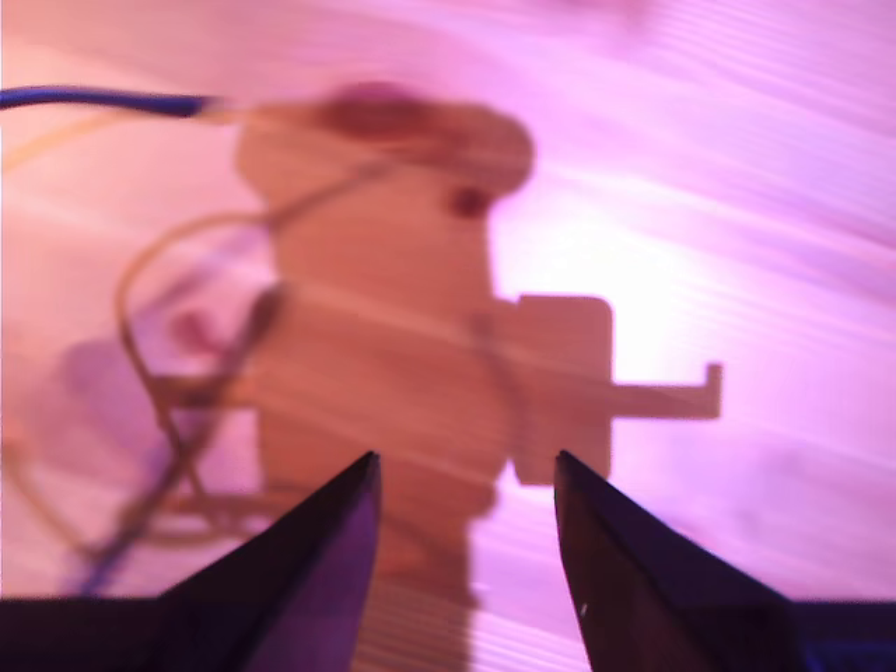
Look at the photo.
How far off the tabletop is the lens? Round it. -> 21 centimeters
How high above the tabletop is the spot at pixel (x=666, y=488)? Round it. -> 0 centimeters
